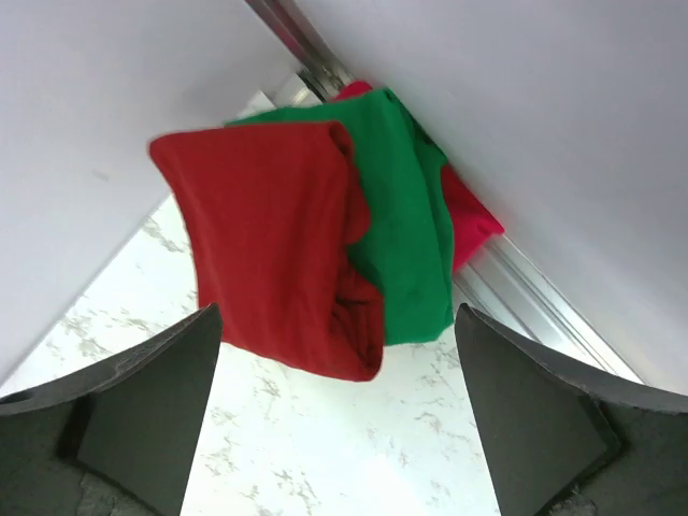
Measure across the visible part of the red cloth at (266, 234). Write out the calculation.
Real span ≈ 17.7 cm
Opposite edges: (252, 125), (284, 364)
Span in pixels = sqrt((284 - 252)^2 + (364 - 125)^2) = 241 px
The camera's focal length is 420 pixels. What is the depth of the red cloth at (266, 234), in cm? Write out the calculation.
Depth = focal length * real span / span in pixels = 420 * 17.7 / 241 = 30.8 cm
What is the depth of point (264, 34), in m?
0.378
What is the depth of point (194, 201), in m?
0.322
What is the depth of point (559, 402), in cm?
7.9
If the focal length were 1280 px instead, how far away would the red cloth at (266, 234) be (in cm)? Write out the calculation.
Depth = focal length * real span / span in pixels = 1280 * 17.7 / 241 = 94.0 cm
